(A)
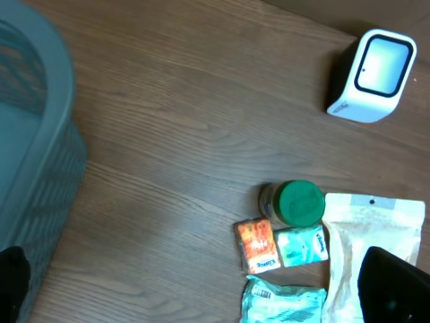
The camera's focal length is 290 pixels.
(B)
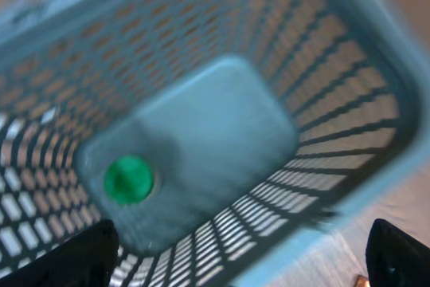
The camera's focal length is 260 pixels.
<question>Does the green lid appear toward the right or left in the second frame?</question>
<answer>Left</answer>
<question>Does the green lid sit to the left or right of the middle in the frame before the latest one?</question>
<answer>Right</answer>
